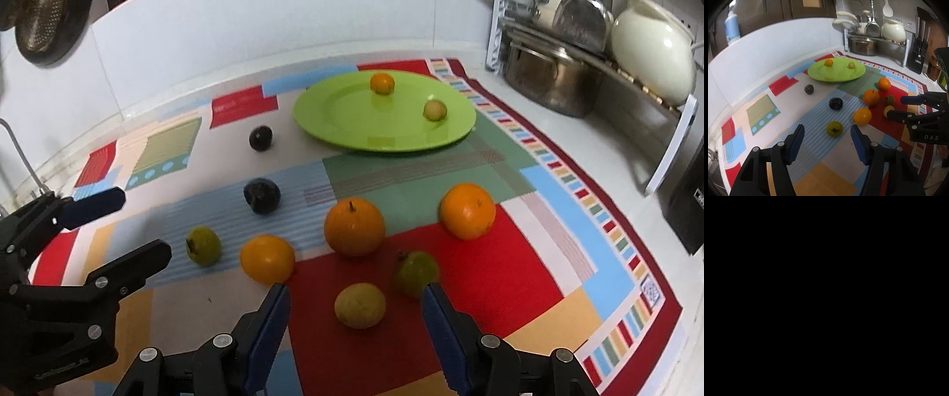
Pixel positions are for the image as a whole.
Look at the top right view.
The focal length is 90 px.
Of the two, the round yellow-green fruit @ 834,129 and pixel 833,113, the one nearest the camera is the round yellow-green fruit @ 834,129.
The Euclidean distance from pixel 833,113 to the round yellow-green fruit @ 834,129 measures 6 centimetres.
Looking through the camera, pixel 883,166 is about 4 centimetres away.
